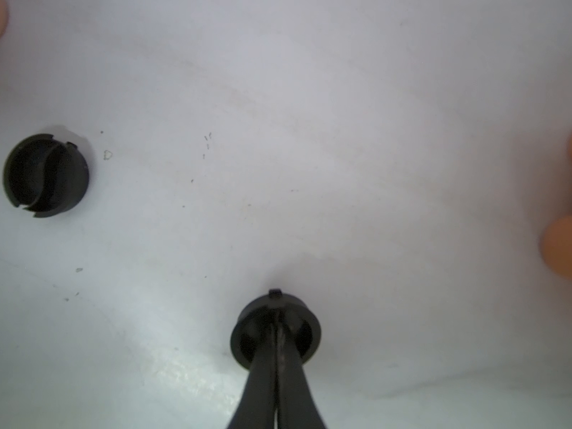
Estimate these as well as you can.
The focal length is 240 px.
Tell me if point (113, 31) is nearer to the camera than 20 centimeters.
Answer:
Yes.
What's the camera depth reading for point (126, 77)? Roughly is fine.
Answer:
The depth is 11 centimeters.
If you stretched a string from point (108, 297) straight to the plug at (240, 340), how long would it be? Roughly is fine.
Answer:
Approximately 7 centimeters.
